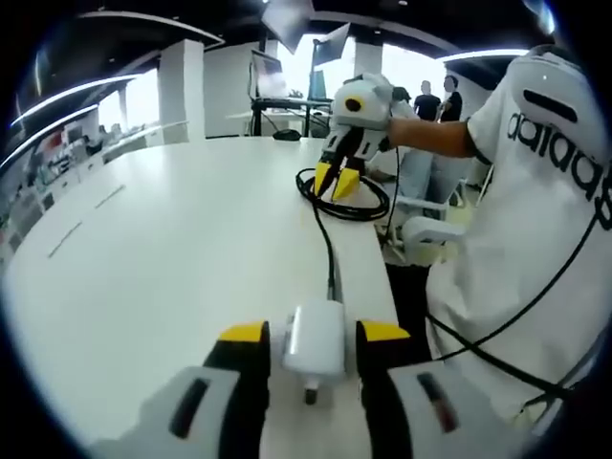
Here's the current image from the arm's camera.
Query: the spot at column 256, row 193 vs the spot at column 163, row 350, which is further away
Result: spot at column 256, row 193
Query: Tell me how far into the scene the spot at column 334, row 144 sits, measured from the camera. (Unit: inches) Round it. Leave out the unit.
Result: 11
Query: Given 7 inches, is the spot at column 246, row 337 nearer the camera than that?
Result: yes
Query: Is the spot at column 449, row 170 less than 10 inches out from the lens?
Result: no
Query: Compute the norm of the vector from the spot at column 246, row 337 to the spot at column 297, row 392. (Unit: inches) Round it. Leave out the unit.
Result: 2
